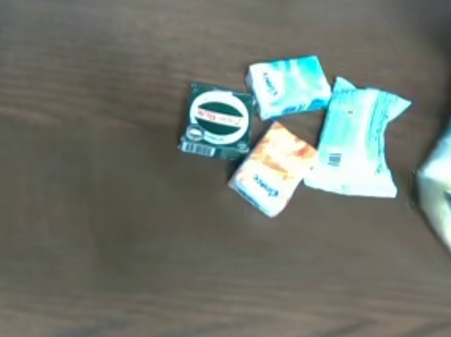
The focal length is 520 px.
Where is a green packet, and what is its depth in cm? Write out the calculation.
Position in the image: (220, 113)
Edges: (212, 156), (226, 89)
Span in pixels = √((226 - 212)² + (156 - 89)²) = 68 px
Physical span ≈ 6.6 cm
Distance = focal length × physical span / span in pixels = 520 × 6.6 / 68 = 50.5 cm
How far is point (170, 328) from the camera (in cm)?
43.2
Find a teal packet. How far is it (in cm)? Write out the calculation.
Position in the image: (290, 87)
Edges: (252, 93), (327, 79)
Span in pixels = √((327 - 252)² + (93 - 79)²) = 76 px
Physical span ≈ 7.6 cm
Distance = focal length × physical span / span in pixels = 520 × 7.6 / 76 = 52.0 cm
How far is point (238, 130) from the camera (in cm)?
47.8
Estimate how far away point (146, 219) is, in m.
0.462
